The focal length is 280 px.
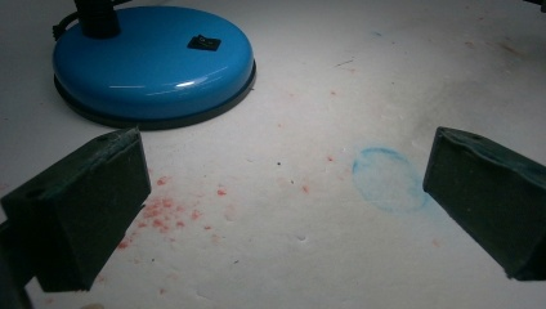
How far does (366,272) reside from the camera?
0.127 m

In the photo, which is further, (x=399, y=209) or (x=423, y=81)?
(x=423, y=81)

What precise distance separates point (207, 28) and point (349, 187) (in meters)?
0.166

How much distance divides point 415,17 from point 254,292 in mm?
384

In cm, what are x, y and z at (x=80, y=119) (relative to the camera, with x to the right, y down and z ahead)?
(-12.2, -2.3, 17.5)

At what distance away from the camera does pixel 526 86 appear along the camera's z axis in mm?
258

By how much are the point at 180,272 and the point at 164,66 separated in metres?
0.129

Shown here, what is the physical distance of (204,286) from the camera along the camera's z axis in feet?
0.383

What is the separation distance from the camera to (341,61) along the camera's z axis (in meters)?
0.258

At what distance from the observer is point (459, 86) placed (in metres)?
0.247

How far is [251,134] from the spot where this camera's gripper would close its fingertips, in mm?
77

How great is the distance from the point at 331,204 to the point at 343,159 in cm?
3.6

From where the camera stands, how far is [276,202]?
0.487ft

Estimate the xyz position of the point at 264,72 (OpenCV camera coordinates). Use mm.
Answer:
(-7, -68, 233)

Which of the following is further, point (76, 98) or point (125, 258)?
point (76, 98)

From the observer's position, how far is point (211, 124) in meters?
0.185

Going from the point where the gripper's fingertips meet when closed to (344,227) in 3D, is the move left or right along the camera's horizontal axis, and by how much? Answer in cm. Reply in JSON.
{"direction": "right", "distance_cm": 3.1}

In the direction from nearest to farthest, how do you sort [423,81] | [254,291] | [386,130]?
[254,291] < [386,130] < [423,81]

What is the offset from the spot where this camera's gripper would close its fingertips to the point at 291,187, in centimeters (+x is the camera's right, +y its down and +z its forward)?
(0.6, 2.3, 4.8)

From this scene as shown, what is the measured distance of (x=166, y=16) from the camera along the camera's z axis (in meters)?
0.231

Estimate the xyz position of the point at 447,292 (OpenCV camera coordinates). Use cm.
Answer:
(7.8, 6.2, 12.4)

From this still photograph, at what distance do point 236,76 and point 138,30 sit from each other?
0.290ft

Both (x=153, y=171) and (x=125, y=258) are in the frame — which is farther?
(x=153, y=171)

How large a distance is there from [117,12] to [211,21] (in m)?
0.077

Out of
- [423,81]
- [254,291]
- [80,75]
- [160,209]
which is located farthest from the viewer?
[423,81]

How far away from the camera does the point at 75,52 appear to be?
182 mm

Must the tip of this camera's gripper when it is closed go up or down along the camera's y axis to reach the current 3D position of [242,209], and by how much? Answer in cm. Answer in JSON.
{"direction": "down", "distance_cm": 3.3}
